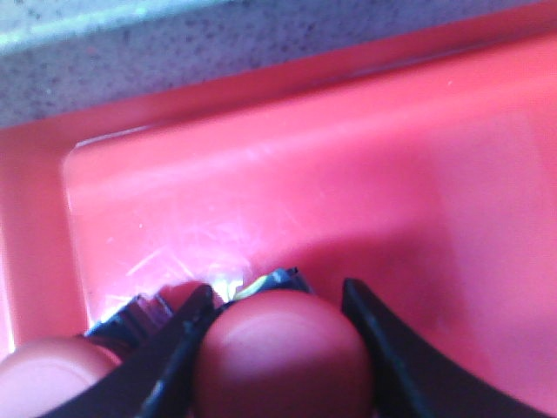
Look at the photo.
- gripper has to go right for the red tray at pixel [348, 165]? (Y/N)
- Y
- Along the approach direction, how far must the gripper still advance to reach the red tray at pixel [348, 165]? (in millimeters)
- 74 mm
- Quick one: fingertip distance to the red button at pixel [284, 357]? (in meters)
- 0.035 m
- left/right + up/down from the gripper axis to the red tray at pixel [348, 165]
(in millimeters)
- right 27 mm / up 21 mm
